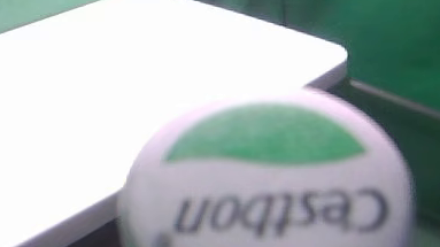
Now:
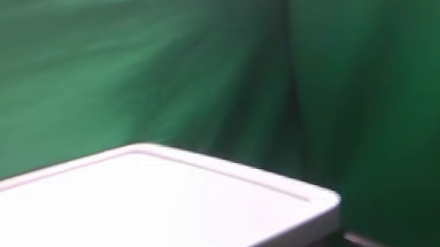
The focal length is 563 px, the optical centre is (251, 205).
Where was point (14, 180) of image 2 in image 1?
[37, 29]
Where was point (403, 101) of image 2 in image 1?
out of view
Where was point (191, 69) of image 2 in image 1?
out of view
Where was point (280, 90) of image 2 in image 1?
out of view
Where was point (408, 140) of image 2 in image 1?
out of view
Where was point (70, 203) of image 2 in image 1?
[103, 55]
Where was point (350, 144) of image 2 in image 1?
out of view
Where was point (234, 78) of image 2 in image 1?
out of view
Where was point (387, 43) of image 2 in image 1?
out of view
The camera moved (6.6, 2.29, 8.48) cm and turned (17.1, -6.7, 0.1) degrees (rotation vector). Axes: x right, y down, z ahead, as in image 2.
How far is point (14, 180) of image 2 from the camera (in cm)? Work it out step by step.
Match in image 1: (37, 29)
Lens distortion: small
Corrected for the turn = (37, 29) rotated by (-17.1, 6.7, -0.1) degrees = (117, 206)
Disparity in x = 117 − 14 = 103 px
Pixels from centre = 117 − 251 = -134 px
Depth = (focal length × move right − pixels from centre × move ahead) / disparity = (563 × 6.6 − (-134) × 8.48) / 103 = (3715.8 − (-1136.32)) / 103 = 4852.12 / 103 = 47.1 cm
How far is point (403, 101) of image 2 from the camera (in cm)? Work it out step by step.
Match in image 1: out of view, so can't triangulate
Depth by eye ≈ 56.6 cm
